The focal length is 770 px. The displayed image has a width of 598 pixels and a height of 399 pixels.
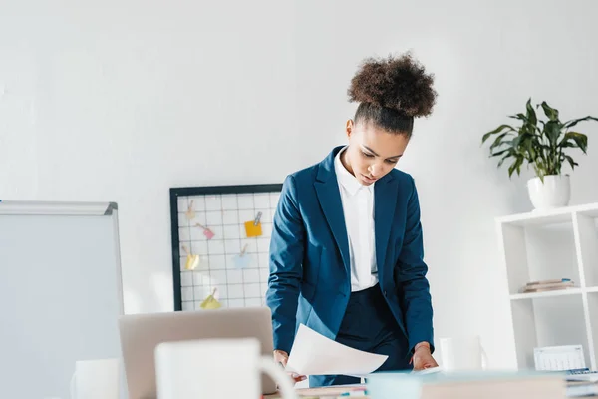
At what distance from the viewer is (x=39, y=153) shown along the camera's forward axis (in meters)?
3.36

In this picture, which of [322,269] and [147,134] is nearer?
[322,269]

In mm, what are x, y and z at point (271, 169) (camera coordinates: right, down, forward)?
(-125, -139, 3521)

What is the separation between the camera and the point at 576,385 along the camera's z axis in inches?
48.3

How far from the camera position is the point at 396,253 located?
2125 mm

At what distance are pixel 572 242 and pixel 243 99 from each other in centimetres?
168

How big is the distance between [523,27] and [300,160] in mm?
1304

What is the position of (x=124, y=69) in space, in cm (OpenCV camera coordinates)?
(-79, -59, 348)

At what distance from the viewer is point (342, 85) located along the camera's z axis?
3654 millimetres

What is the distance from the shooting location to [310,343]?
1628 millimetres

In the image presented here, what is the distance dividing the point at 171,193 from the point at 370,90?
158 centimetres

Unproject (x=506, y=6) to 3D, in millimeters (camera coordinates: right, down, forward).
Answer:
(1026, -952, 3797)

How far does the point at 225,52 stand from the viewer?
11.8 ft

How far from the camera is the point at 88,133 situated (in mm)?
3422

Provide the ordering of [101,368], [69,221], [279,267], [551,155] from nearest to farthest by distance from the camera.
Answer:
[101,368]
[279,267]
[69,221]
[551,155]

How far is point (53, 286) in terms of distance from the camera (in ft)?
7.86

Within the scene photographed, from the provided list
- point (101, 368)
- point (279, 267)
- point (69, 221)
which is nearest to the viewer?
point (101, 368)

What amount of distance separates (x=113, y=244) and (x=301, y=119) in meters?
1.35

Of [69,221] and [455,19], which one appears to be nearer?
[69,221]

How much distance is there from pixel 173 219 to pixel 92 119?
0.58 meters

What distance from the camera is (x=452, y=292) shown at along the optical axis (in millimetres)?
3580

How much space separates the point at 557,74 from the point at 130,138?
6.78 ft

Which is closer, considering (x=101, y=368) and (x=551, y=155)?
(x=101, y=368)
